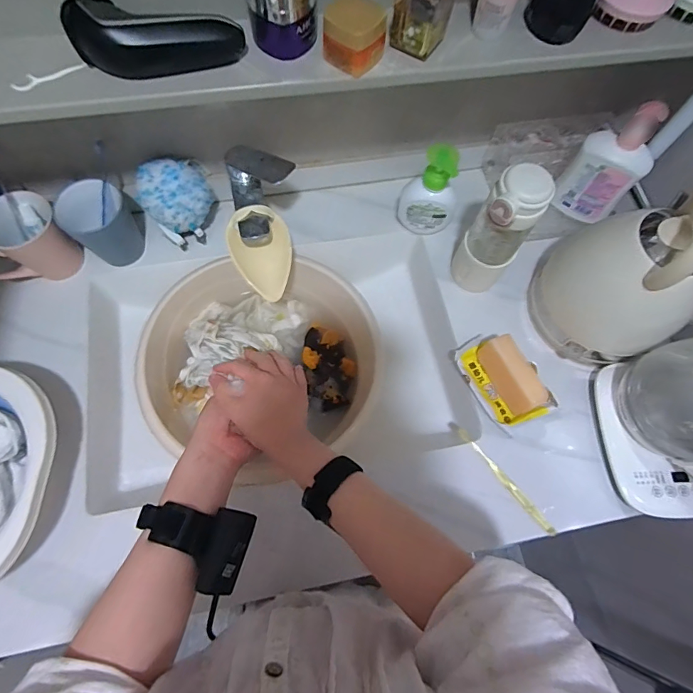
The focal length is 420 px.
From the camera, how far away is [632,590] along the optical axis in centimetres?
100.8

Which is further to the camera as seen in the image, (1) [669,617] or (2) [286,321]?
(1) [669,617]

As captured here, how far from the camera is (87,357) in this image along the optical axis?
612mm

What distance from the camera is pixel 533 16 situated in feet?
1.486

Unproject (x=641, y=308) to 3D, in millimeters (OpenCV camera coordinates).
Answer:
(360, -46, 516)

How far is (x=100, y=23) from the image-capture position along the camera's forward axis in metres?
0.372

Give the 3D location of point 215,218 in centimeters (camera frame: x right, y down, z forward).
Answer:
(-21.5, -20.9, 69.3)

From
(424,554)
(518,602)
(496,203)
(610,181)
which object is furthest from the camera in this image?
(610,181)

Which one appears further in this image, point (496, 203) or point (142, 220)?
point (142, 220)

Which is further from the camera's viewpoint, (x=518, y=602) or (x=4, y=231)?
(x=4, y=231)

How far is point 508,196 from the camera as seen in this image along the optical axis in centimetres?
48.4

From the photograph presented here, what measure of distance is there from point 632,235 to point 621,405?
0.735ft

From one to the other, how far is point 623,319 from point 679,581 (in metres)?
0.635

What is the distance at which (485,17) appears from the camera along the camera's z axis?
439 mm

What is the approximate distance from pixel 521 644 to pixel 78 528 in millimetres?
527

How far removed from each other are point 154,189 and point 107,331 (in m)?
0.239

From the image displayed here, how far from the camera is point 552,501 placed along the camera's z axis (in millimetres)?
598

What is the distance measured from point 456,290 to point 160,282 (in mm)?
497

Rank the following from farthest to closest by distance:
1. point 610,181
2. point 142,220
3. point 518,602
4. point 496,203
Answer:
point 142,220, point 610,181, point 496,203, point 518,602

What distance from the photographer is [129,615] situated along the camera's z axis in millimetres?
346

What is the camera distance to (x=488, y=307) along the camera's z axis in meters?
0.675

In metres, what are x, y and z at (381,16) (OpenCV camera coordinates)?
(0.033, -0.313, 0.400)

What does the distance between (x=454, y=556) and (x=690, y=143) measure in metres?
0.632
